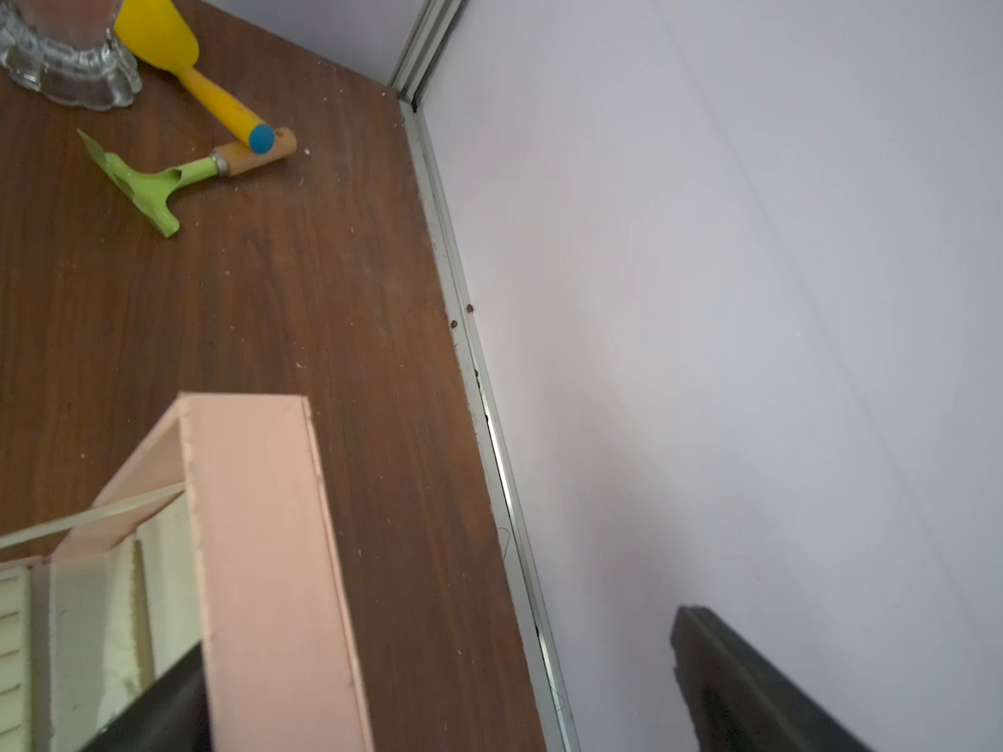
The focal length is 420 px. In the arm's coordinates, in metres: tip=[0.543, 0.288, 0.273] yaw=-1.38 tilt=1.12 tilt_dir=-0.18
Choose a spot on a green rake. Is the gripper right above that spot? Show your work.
Green rake: at (147, 185)
Where the gripper would land: (214, 633)
Error right in the image ≈ -0.130 m
Error up in the image ≈ 0.288 m
Image right, in the arm's axes = (cos(yaw), sin(yaw)) = (cos(-1.38), sin(-1.38)) = (0.190, -0.982)
Image up, in the arm's axes = (-sin(yaw), cos(yaw)) = (0.982, 0.190)
Move = error right · image right + error up · image up = -0.130 · (0.190, -0.982) + 0.288 · (0.982, 0.190) = (0.258, 0.182) m
Target = tip + move = (0.543, 0.288) + (0.258, 0.182) = (0.801, 0.470) m
Distance to move = √(0.258² + 0.182²) = 0.316 m
Lined up (within 0.02 m)? 0.316 ≥ 0.02, so no
